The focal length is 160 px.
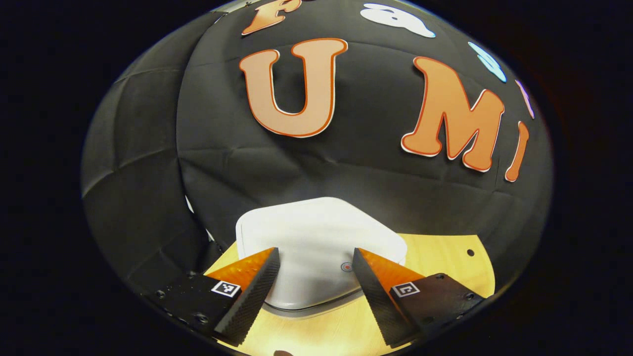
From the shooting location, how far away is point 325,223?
24.4 cm

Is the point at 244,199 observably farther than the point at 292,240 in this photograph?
Yes

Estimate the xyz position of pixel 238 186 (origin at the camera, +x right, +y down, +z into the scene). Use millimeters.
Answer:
(-321, 21, 589)

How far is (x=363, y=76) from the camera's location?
28.7 cm

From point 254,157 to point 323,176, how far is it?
245 millimetres

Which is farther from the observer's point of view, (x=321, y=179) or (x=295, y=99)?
(x=321, y=179)

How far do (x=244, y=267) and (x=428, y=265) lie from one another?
614 mm

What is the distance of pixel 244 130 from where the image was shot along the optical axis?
0.46m

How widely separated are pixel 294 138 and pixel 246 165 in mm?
218

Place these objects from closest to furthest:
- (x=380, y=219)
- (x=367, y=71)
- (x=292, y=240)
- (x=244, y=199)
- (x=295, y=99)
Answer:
(x=292, y=240) → (x=367, y=71) → (x=295, y=99) → (x=380, y=219) → (x=244, y=199)

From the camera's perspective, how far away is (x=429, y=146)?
0.34 metres

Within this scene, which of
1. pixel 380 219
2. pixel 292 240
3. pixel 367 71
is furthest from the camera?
pixel 380 219

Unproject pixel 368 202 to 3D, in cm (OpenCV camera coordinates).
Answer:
(16.9, 8.0, 49.8)

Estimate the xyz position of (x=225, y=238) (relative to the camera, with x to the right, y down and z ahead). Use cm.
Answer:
(-52.3, 37.2, 74.7)

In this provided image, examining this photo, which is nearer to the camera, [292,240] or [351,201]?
[292,240]

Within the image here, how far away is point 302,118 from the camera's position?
377 mm

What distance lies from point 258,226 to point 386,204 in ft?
1.35

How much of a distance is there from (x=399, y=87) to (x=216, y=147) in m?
0.60

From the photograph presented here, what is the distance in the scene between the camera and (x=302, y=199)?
60.1 cm

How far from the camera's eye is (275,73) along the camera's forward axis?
12.90 inches

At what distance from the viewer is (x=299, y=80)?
329 millimetres

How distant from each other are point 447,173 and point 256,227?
0.53 meters

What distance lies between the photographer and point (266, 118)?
42.7 cm
